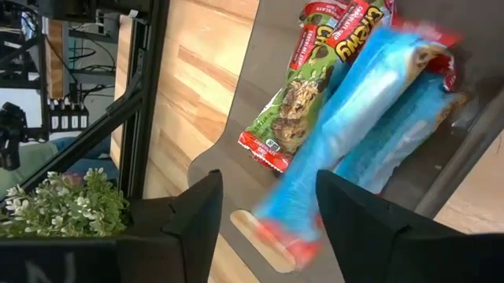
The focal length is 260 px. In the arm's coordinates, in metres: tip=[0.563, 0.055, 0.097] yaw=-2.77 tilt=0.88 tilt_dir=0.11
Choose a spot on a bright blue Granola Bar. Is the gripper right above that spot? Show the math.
Bright blue Granola Bar: pixel (355, 125)
Spot straight below the gripper: (350, 160)
Error right in the picture ≈ 0.004 m
Error up in the picture ≈ 0.021 m
Picture right, in the arm's axes = (cos(yaw), sin(yaw)) = (cos(-2.77), sin(-2.77)) = (-0.932, -0.363)
Picture up, in the arm's axes = (-sin(yaw), cos(yaw)) = (0.363, -0.932)
Move = error right * picture right + error up * picture up = 0.004 * (-0.932, -0.363) + 0.021 * (0.363, -0.932) = (0.004, -0.021) m
New position = tip + move = (0.563, 0.055) + (0.004, -0.021) = (0.567, 0.034) m
Length of the move = sqrt(0.004^2 + (-0.021)^2) = 0.021 m
Lined up (within 0.02 m)? 0.021 >= 0.02, so no
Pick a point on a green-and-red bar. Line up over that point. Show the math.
Green-and-red bar: pixel (295, 110)
Spot straight below the gripper: (350, 160)
Error right in the picture ≈ -0.033 m
Error up in the picture ≈ 0.029 m
Picture right, in the arm's axes = (cos(yaw), sin(yaw)) = (cos(-2.77), sin(-2.77)) = (-0.932, -0.363)
Picture up, in the arm's axes = (-sin(yaw), cos(yaw)) = (0.363, -0.932)
Move = error right * picture right + error up * picture up = -0.033 * (-0.932, -0.363) + 0.029 * (0.363, -0.932) = (0.041, -0.015) m
New position = tip + move = (0.563, 0.055) + (0.041, -0.015) = (0.604, 0.040) m
Length of the move = sqrt(0.041^2 + (-0.015)^2) = 0.044 m
Lined up before the move (within 0.02 m)? 0.044 >= 0.02, so no
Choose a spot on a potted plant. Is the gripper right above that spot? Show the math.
Potted plant: pixel (64, 200)
Spot straight below the gripper: (350, 160)
Error right in the picture ≈ -0.232 m
Error up in the picture ≈ -0.064 m
Picture right, in the arm's axes = (cos(yaw), sin(yaw)) = (cos(-2.77), sin(-2.77)) = (-0.932, -0.363)
Picture up, in the arm's axes = (-sin(yaw), cos(yaw)) = (0.363, -0.932)
Move = error right * picture right + error up * picture up = -0.232 * (-0.932, -0.363) + (-0.064) * (0.363, -0.932) = (0.193, 0.144) m
New position = tip + move = (0.563, 0.055) + (0.193, 0.144) = (0.756, 0.199) m
Length of the move = sqrt(0.193^2 + 0.144^2) = 0.241 m
Lined up (within 0.02 m)? 0.241 >= 0.02, so no
